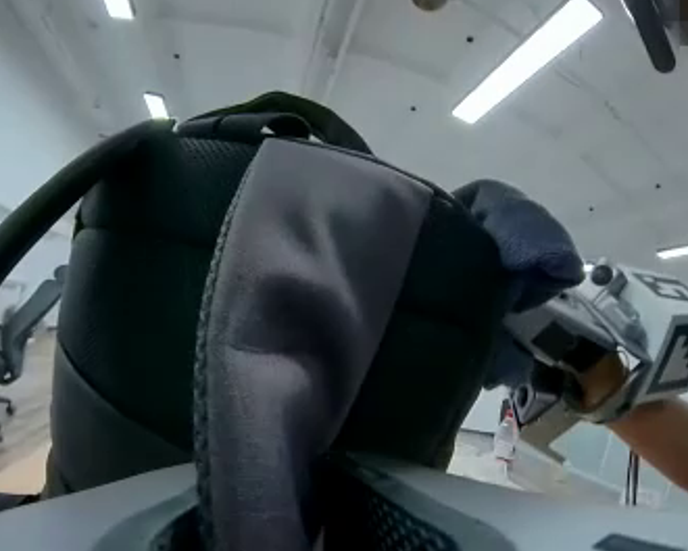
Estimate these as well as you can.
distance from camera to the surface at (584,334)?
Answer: That's 17 cm.
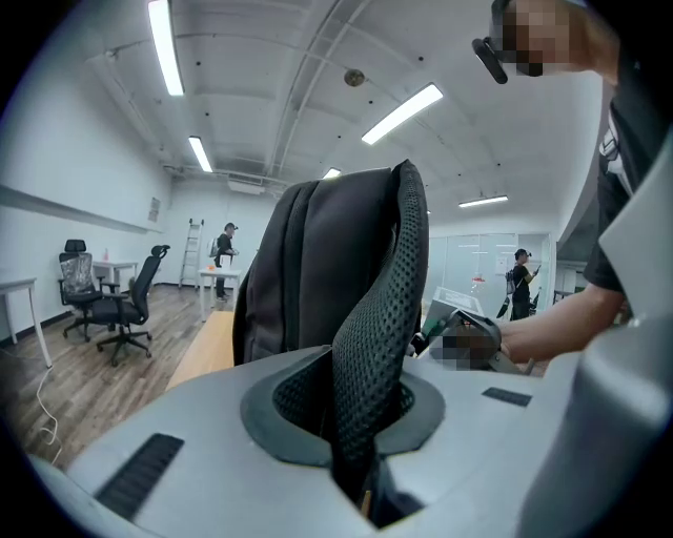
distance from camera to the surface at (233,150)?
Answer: That's 275 cm.
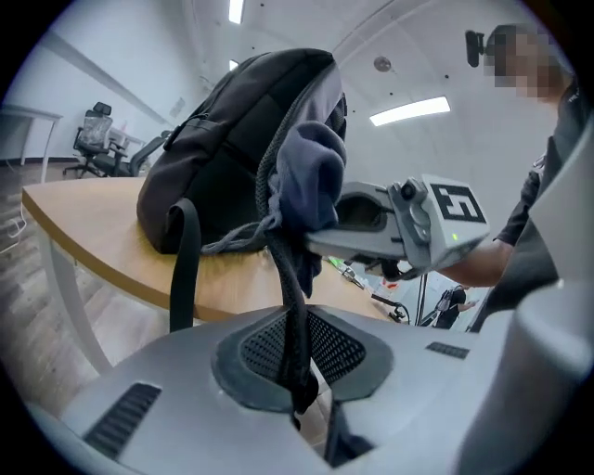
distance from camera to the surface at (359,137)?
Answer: That's 317 cm.
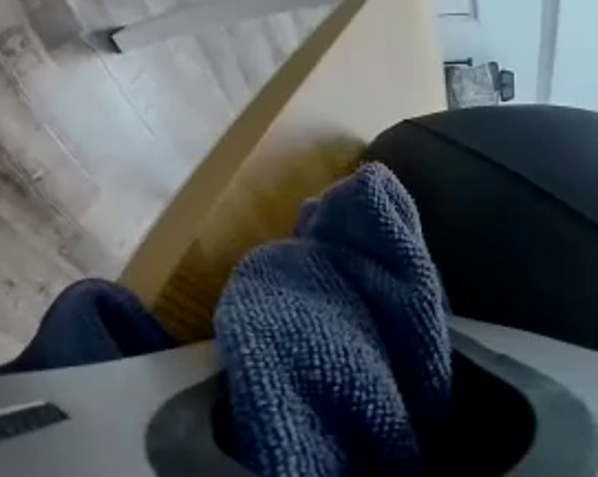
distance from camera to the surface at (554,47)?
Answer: That's 225 cm.
